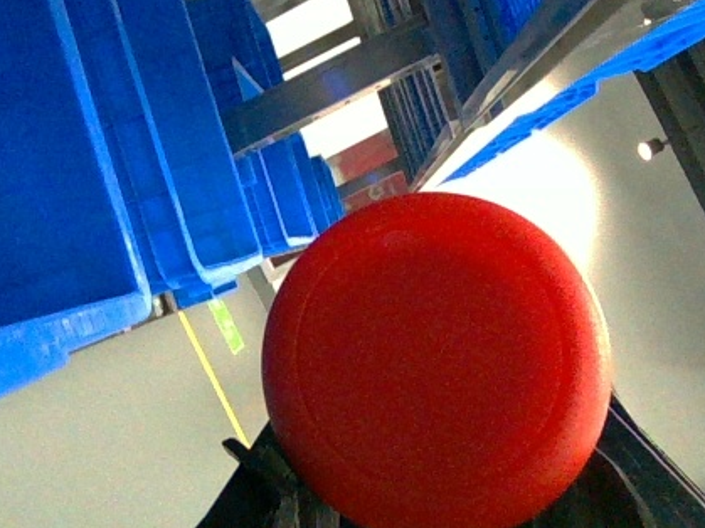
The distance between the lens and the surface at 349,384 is 7.0 centimeters.
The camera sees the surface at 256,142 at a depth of 96.1 centimeters.
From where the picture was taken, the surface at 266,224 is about 100.7 centimeters away.
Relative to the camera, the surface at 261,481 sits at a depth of 7.0 centimeters.
